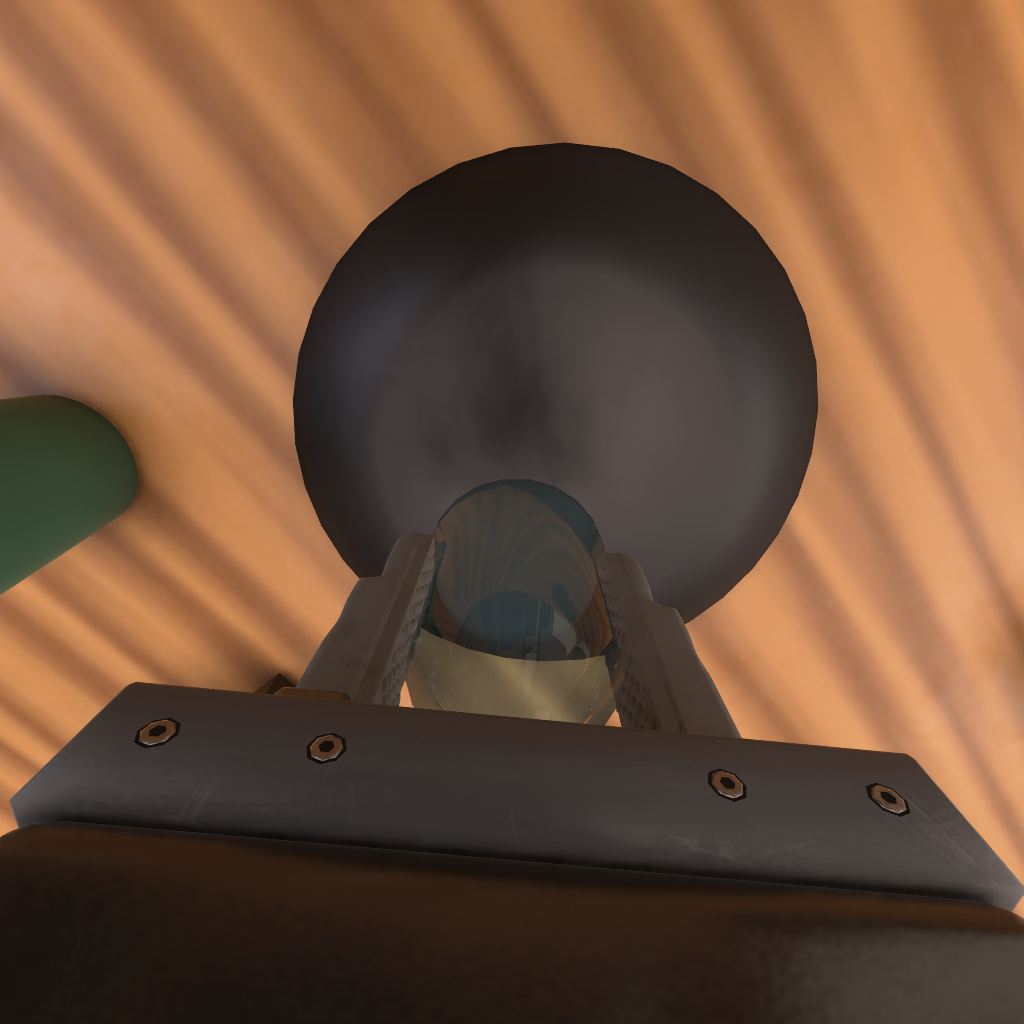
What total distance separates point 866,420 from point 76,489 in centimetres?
31.7

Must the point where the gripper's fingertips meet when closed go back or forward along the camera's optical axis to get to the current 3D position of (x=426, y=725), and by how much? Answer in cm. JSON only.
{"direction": "back", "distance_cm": 9.2}

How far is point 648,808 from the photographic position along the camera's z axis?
6.3 cm

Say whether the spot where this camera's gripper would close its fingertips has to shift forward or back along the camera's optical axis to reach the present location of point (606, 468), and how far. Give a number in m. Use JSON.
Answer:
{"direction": "forward", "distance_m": 0.049}

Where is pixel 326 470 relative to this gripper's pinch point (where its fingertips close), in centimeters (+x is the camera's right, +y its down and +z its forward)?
(-7.9, -3.6, 6.0)

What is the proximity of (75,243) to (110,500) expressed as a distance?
0.328ft

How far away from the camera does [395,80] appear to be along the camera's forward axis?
18.3cm

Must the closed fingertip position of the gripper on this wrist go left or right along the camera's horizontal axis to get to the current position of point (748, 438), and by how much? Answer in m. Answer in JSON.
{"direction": "right", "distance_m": 0.091}

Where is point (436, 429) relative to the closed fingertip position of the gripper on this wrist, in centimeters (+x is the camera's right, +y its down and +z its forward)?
(-3.1, -5.1, 4.5)

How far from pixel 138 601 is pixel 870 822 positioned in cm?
30.4

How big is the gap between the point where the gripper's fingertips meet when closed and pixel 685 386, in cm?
9.9

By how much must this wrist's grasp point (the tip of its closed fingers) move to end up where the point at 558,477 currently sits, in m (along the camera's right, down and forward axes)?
(0.017, -0.032, 0.051)

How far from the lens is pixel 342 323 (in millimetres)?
202

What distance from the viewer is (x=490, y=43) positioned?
179 mm

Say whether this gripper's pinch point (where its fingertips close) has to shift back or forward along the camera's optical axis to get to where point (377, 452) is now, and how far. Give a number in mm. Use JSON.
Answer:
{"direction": "forward", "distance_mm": 49}

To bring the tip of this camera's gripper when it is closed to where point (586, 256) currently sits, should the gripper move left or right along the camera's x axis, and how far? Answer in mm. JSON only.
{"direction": "right", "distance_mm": 25}

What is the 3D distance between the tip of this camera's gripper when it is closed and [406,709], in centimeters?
9.1

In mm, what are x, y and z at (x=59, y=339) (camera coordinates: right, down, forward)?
(-185, -71, 218)

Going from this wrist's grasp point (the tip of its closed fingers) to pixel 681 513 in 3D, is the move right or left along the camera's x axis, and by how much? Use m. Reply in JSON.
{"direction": "right", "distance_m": 0.069}

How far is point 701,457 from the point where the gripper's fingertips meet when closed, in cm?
9.6
